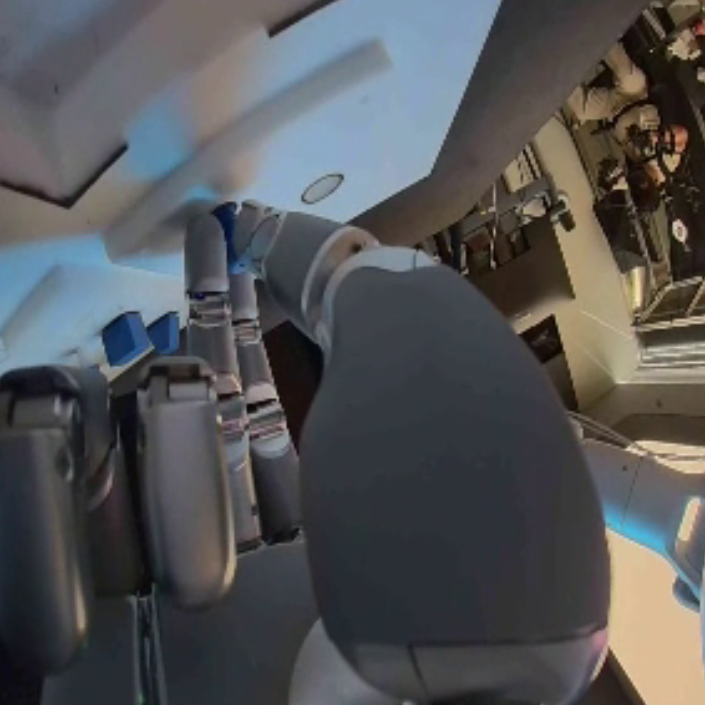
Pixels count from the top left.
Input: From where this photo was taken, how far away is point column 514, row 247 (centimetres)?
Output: 139.9 centimetres
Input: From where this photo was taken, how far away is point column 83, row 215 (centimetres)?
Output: 7.7 centimetres
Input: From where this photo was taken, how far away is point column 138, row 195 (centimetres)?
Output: 8.8 centimetres
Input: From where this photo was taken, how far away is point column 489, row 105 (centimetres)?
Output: 19.0 centimetres
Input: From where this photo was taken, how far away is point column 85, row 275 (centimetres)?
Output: 10.2 centimetres
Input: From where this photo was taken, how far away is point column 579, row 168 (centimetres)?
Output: 256.9 centimetres
